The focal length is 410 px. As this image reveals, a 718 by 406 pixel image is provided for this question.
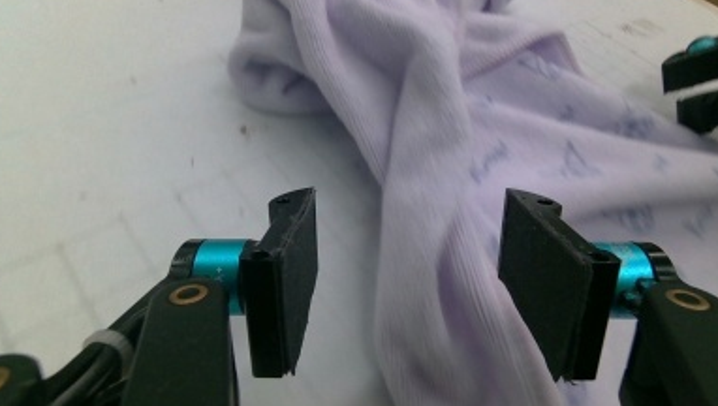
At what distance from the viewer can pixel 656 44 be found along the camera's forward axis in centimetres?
33.0

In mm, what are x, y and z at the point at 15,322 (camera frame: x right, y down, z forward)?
(-98, 34, 119)

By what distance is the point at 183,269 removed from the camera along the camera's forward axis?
0.08 meters

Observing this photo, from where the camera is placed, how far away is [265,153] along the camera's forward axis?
0.17 m

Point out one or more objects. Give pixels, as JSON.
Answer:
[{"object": "garment", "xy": [442, 145]}]

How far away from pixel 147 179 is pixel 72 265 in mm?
40

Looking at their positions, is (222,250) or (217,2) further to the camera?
(217,2)

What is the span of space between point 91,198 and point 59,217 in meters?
0.01

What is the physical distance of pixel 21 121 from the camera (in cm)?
16.2

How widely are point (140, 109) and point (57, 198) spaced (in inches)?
2.03

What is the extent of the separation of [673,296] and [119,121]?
0.19 meters

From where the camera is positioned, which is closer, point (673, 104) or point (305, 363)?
point (305, 363)

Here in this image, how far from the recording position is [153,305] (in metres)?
0.07

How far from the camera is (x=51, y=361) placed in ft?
0.38

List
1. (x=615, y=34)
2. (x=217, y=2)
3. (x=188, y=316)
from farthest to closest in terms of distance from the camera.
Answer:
1. (x=615, y=34)
2. (x=217, y=2)
3. (x=188, y=316)

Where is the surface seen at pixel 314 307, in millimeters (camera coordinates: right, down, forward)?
(-15, 35, 138)

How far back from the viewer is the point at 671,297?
64mm

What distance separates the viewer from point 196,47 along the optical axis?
0.687ft
